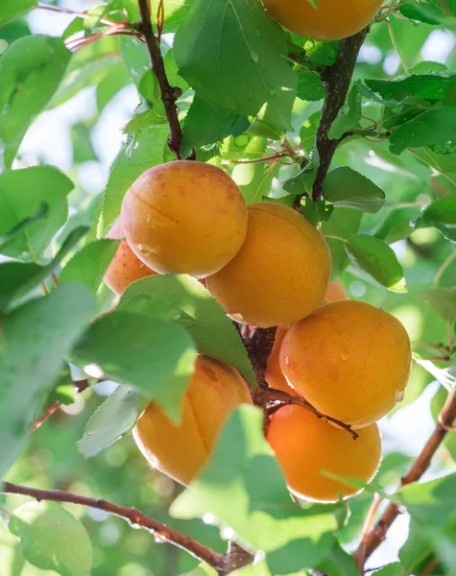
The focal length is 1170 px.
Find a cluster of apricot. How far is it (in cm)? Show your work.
Location: (263, 296)
Edge pixels: (156, 169), (364, 480)
Span in the image = sqrt((364 - 156)**2 + (480 - 169)**2) = 374 px
Physical span ~ 13.6 cm
Distance = focal length * physical span / span in the image = 1170 * 13.6 / 374 = 42.5 cm
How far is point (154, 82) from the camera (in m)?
0.420
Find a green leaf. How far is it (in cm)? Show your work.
Location: (256, 498)
Edge pixels: (216, 444), (314, 565)
Span in the image = sqrt((314 - 216)**2 + (565 - 444)**2) = 156 px
Physical span ~ 4.3 cm
Distance = focal length * physical span / span in the image = 1170 * 4.3 / 156 = 32.2 cm
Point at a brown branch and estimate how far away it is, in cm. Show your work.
Location: (335, 103)
Edge pixels: (314, 199), (352, 36)
Span in the image = sqrt((352 - 314)**2 + (199 - 36)**2) = 167 px
Physical span ~ 6.2 cm
Distance = focal length * physical span / span in the image = 1170 * 6.2 / 167 = 43.4 cm
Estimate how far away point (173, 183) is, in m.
0.400
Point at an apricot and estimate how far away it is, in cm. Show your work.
Location: (348, 361)
Edge pixels: (284, 338), (406, 382)
Span in the image = sqrt((406 - 284)**2 + (382 - 338)**2) = 130 px
Physical span ~ 4.8 cm
Distance = focal length * physical span / span in the image = 1170 * 4.8 / 130 = 43.2 cm
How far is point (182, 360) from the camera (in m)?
0.322
